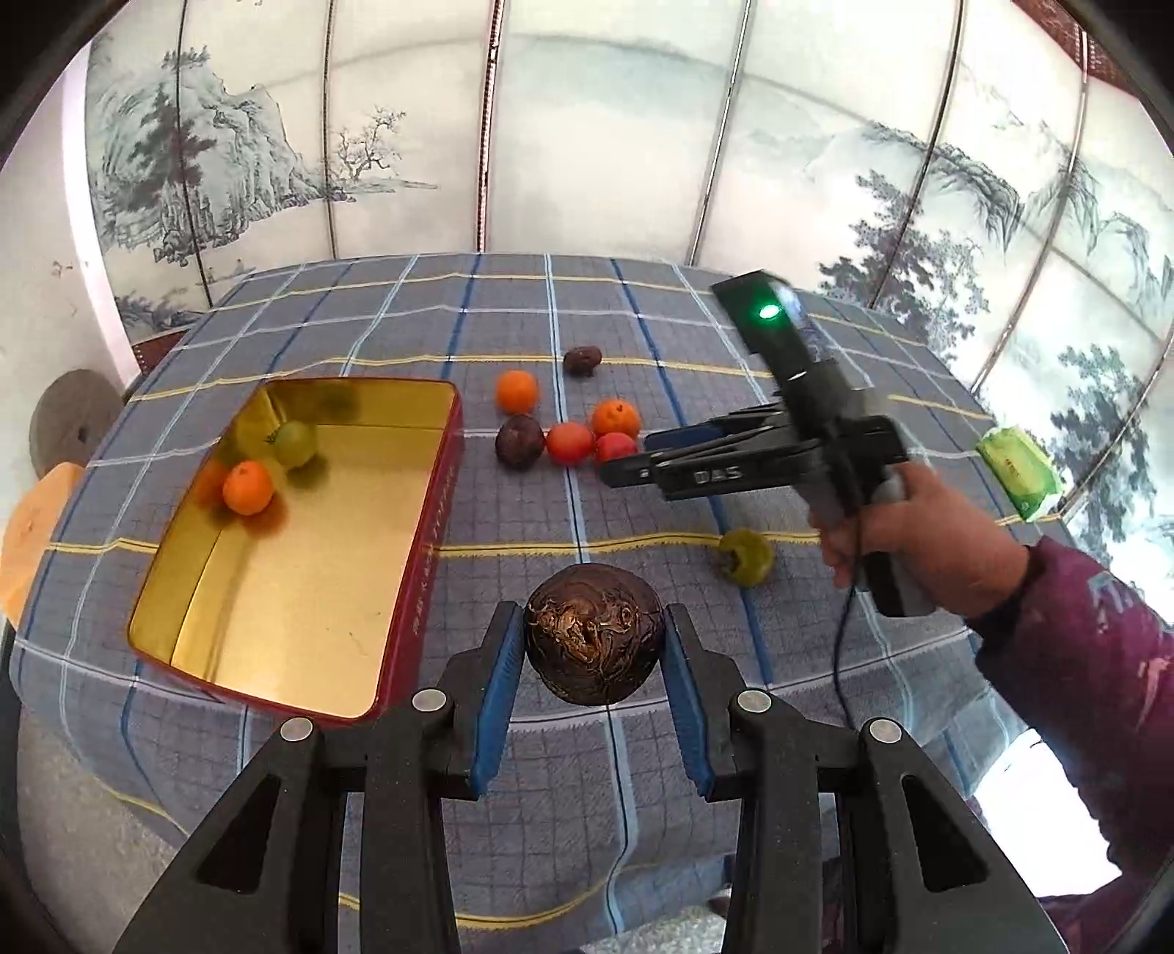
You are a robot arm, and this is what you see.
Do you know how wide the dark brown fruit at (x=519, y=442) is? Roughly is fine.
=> 0.04 m
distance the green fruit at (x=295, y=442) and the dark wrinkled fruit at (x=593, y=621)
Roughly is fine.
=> 0.29 m
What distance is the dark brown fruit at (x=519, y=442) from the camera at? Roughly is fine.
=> 0.31 m
